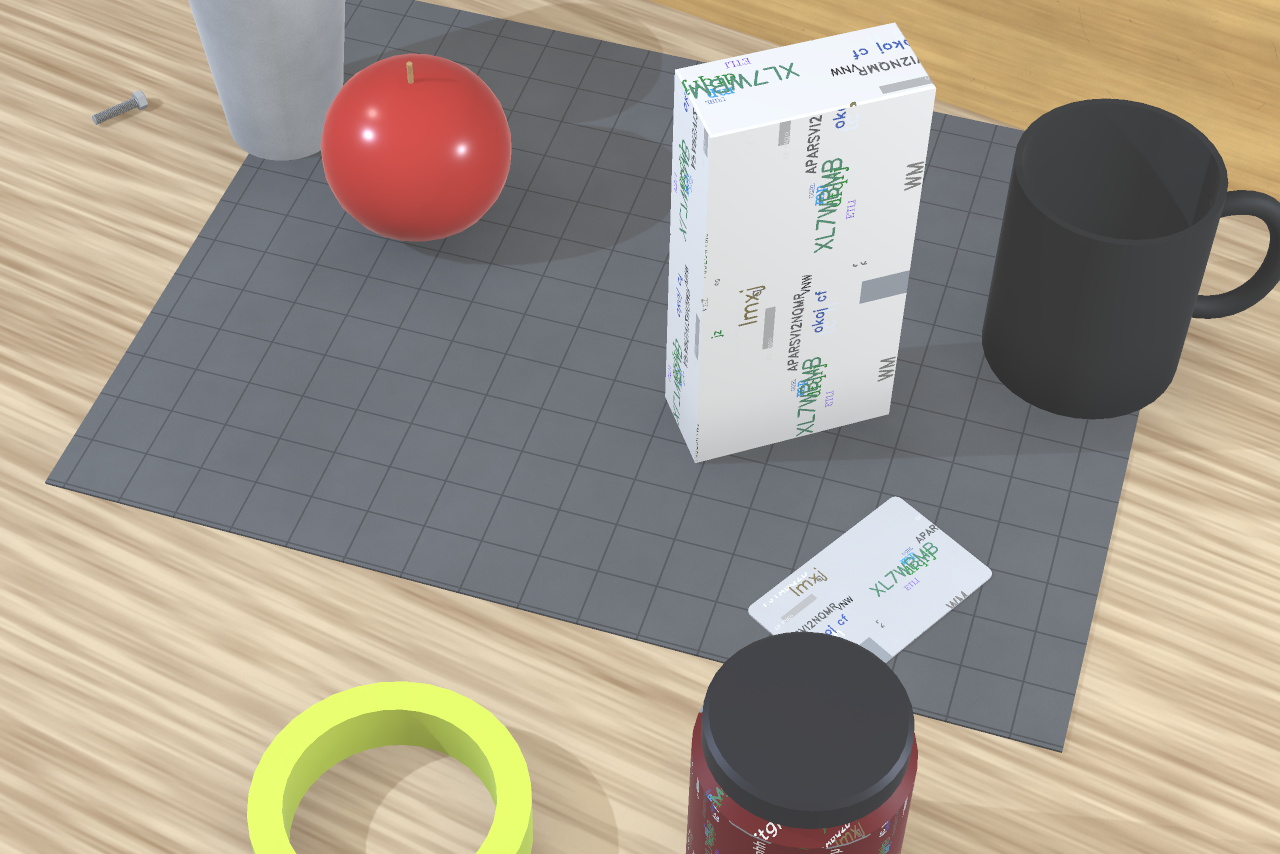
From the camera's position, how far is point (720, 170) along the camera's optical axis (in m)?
0.815

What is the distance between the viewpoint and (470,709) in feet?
2.736

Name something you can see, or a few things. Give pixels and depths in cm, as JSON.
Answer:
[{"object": "bolt", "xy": [122, 107], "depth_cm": 107.0}, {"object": "mug", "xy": [1102, 293], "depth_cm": 90.0}]

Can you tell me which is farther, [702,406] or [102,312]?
[102,312]

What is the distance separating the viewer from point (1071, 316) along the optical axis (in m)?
0.915

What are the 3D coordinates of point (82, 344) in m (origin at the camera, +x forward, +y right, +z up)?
(0.980, -0.239, 0.035)

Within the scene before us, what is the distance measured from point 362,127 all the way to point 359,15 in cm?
17.1

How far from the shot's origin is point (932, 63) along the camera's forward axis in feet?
4.780

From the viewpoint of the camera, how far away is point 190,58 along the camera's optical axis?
43.33 inches

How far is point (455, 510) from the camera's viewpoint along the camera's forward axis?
0.922 metres

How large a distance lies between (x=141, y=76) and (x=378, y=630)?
350 millimetres

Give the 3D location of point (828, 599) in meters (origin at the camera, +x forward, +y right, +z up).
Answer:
(0.895, 0.074, -0.068)

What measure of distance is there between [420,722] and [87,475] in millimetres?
194

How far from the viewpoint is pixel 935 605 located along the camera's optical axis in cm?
89.4

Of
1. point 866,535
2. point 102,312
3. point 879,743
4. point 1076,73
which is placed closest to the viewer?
point 879,743

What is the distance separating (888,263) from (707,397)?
0.295ft

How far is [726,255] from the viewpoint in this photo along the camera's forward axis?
0.850 metres

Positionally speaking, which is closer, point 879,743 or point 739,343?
point 879,743
